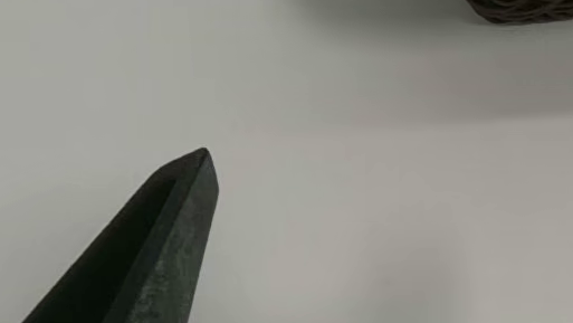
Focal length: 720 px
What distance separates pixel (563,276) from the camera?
25.4cm
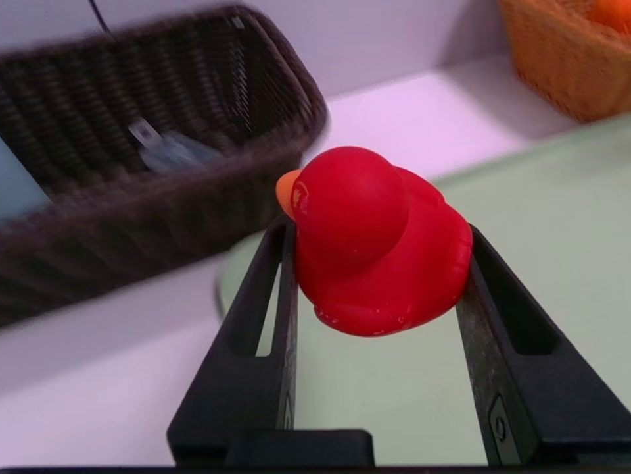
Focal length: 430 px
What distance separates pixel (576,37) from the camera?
31.2cm
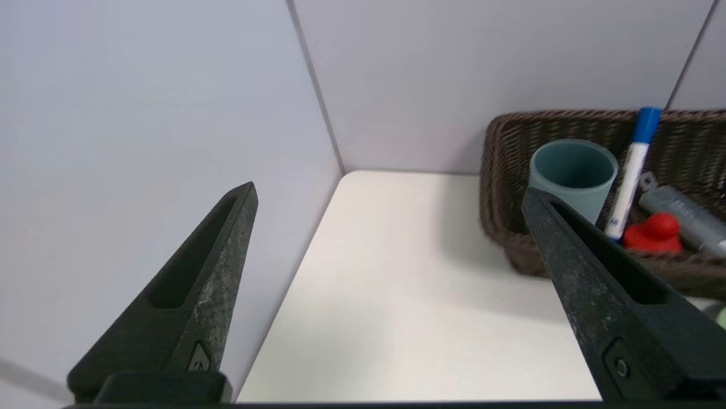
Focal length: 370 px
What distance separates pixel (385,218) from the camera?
50.1cm
